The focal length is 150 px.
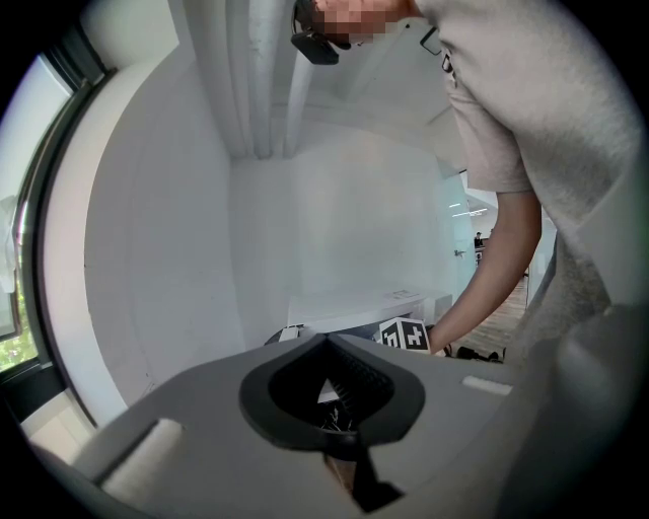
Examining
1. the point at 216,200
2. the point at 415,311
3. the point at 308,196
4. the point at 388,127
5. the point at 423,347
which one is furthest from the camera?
the point at 388,127

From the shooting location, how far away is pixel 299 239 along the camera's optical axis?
1.131m

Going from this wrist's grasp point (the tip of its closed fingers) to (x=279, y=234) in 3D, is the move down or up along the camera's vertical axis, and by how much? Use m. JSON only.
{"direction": "up", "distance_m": 0.238}

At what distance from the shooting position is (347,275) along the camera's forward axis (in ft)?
4.008

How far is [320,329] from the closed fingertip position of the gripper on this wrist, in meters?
0.228

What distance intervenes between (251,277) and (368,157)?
4.784 feet

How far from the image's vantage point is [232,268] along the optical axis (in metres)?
1.018

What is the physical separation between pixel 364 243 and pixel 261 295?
3.000ft

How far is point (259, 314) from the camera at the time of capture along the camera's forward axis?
1065mm

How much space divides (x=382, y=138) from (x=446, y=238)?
134.4 centimetres

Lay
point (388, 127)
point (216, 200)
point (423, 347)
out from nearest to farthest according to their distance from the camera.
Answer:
point (423, 347) < point (216, 200) < point (388, 127)

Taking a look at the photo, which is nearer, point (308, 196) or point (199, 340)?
point (199, 340)

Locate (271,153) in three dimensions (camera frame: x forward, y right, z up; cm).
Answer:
(105.1, -42.7, 85.3)

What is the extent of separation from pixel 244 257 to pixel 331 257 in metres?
0.645

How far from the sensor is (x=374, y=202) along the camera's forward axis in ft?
4.186

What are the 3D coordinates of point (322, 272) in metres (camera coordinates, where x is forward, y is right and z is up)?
(1.175, -0.012, -0.096)

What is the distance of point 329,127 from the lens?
1.165 m

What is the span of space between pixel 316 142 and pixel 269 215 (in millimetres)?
774

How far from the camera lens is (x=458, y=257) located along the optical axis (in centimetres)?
161.1

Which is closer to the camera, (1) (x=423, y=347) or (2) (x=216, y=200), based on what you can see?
(1) (x=423, y=347)

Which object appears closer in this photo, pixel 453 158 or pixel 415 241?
pixel 415 241

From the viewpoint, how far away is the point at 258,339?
105.8cm

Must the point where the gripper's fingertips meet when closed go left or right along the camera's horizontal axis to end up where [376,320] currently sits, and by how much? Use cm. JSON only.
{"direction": "right", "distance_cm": 11.6}

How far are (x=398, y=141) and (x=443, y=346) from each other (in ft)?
6.383

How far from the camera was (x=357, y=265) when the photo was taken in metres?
1.242

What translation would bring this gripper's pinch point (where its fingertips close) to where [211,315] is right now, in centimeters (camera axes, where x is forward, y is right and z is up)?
(49.7, -54.3, -21.2)

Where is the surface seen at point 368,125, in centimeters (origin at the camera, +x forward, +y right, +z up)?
(126.9, 46.0, 141.1)
